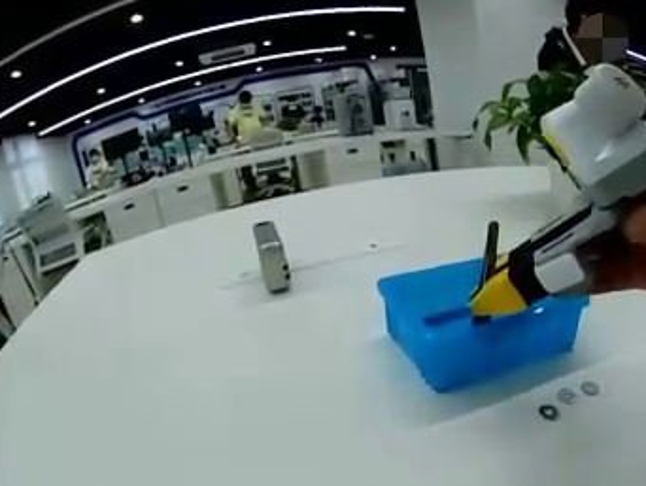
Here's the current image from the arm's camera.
From where the camera stands, is the spot at pixel [569, 258] or the spot at pixel [108, 345] closer? Tell me briefly.

Looks like the spot at pixel [569, 258].

The spot at pixel [476, 101]: less than 100 centimeters from camera? (Y/N)

N

Give me the range from the camera to the spot at pixel [133, 318]. I need it in centimeters. No need to be exact. Answer in a sentence.

It's roughly 51 centimeters from the lens.

Need to know if the spot at pixel [361, 72] is further from the camera than the spot at pixel [637, 483]. (Y/N)

Y

Distance of the spot at pixel [628, 445] from the lens? I need it in centimeters. No need to be exact. Tell me briefly.

Roughly 19 centimeters.

